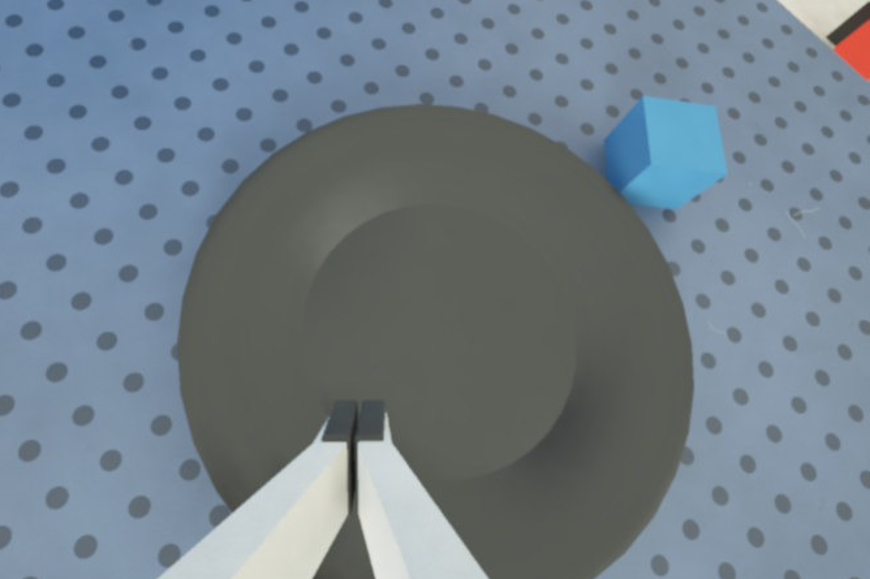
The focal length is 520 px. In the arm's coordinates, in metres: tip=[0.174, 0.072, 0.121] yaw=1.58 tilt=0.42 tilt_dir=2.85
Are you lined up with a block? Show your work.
Block: pixel (664, 152)
Spot straight below the gripper: (349, 440)
Offset right in the picture ≈ 0.131 m
Offset up in the picture ≈ 0.116 m
Picture right, in the arm's axes = (cos(yaw), sin(yaw)) = (cos(1.58), sin(1.58)) = (-0.009, 1.000)
Picture up, in the arm's axes = (-sin(yaw), cos(yaw)) = (-1.000, -0.009)
Move = offset right · picture right + offset up · picture up = 0.131 · (-0.009, 1.000) + 0.116 · (-1.000, -0.009) = (-0.117, 0.130) m
New position = tip + move = (0.174, 0.072) + (-0.117, 0.130) = (0.057, 0.202) m
Length of the move = √((-0.117)² + 0.130²) = 0.175 m
Lined up (within 0.02 m)? 0.175 ≥ 0.02, so no
